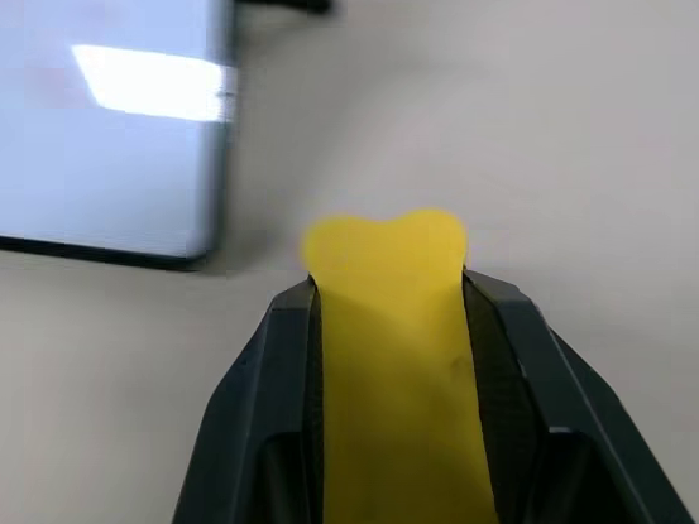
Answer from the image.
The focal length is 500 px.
<question>i need the depth for the yellow eraser @ 395,364
a. 8.9 centimeters b. 4.9 centimeters</question>
<answer>a</answer>
<question>Which is nearer to us in this shot, the spot at pixel 525,342 or the spot at pixel 440,311?
a. the spot at pixel 525,342 b. the spot at pixel 440,311</question>
<answer>a</answer>
<question>Find which of the spot at pixel 387,437 and the spot at pixel 604,397 lies farther from the camera.
a. the spot at pixel 387,437 b. the spot at pixel 604,397</question>
<answer>a</answer>
<question>The yellow eraser @ 395,364 from the spot at pixel 625,417, distance?
a. 5.5 centimeters b. 8.2 centimeters c. 3.6 centimeters</question>
<answer>c</answer>
